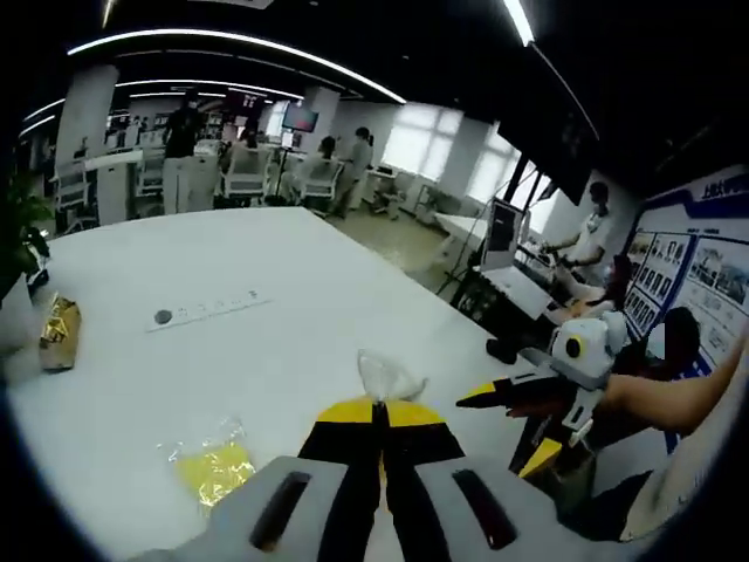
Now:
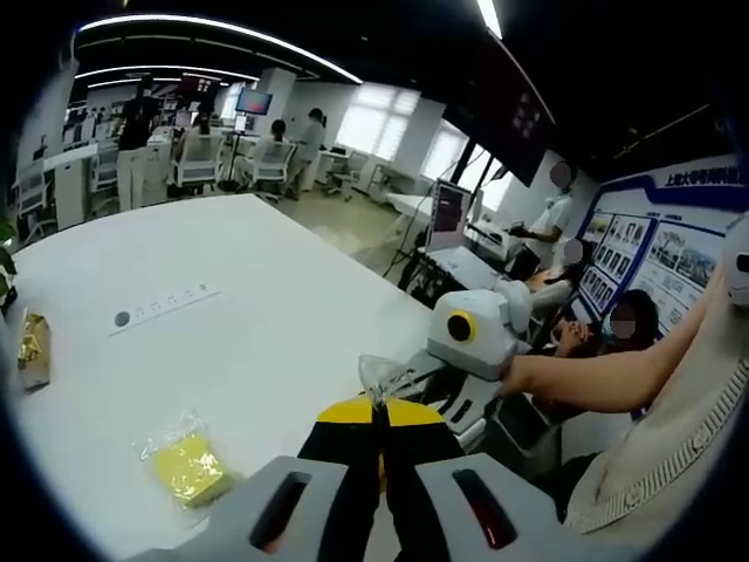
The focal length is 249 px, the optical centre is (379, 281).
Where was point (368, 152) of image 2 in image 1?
[414, 173]
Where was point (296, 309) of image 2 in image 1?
[350, 323]
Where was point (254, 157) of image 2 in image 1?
[301, 174]
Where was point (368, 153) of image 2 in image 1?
[414, 174]
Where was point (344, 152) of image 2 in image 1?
[391, 172]
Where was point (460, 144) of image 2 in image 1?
[505, 165]
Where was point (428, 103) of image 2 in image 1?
[472, 123]
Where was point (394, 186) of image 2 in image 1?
[440, 207]
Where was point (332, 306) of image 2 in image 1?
[387, 321]
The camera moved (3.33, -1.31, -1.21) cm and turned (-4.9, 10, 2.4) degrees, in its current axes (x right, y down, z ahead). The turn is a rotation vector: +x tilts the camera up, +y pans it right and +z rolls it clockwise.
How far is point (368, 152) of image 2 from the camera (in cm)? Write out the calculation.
Same point in image 1: (414, 173)
Lens distortion: too large to triangulate
Estimated depth ≈ 478.8 cm
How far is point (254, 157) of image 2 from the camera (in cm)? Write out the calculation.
Same point in image 1: (301, 174)
Lens distortion: too large to triangulate
Estimated depth ≈ 248.8 cm
